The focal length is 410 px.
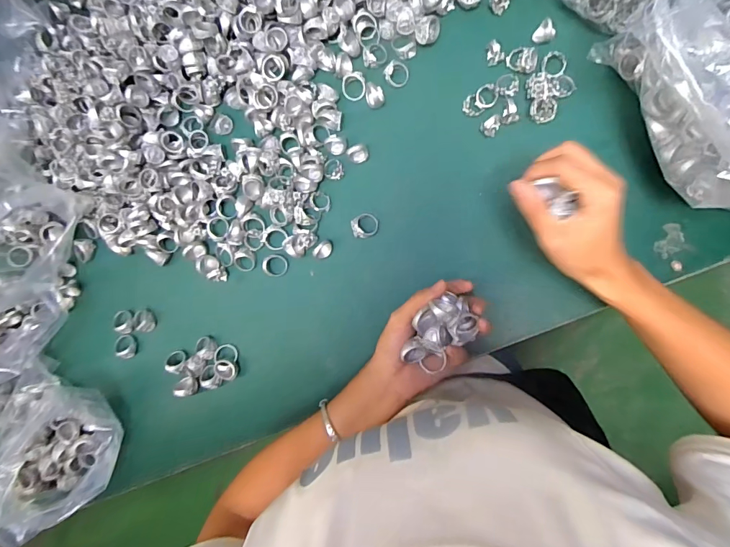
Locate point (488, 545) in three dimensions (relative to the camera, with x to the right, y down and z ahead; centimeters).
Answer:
(6.4, 14.2, 21.6)

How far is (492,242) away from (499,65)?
18.8cm

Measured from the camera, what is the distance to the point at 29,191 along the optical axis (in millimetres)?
521

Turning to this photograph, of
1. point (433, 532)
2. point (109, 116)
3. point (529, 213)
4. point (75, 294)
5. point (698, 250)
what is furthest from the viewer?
point (75, 294)

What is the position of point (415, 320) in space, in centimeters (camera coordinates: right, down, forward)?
(4.5, 4.2, 36.9)

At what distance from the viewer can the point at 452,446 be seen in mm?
271

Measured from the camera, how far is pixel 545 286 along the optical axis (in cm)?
42.3

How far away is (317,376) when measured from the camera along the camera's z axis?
46.9cm

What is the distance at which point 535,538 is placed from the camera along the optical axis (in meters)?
0.214

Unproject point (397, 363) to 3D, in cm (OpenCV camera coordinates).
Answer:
(3.1, 8.4, 38.5)

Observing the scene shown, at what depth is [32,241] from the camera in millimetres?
510

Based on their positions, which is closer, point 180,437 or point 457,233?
point 457,233

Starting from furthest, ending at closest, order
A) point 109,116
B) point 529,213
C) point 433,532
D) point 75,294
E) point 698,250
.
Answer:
point 75,294 > point 109,116 > point 698,250 > point 529,213 > point 433,532

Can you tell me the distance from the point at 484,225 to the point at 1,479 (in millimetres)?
557

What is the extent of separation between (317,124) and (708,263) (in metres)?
0.422

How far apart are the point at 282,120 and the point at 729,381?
0.478 m

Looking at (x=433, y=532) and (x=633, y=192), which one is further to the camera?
(x=633, y=192)

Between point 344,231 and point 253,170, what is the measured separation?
0.124m

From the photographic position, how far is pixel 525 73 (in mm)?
426

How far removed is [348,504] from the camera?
0.843 feet

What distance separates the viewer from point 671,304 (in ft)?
1.066

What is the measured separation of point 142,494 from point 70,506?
3.945 feet

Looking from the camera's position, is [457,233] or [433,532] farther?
[457,233]
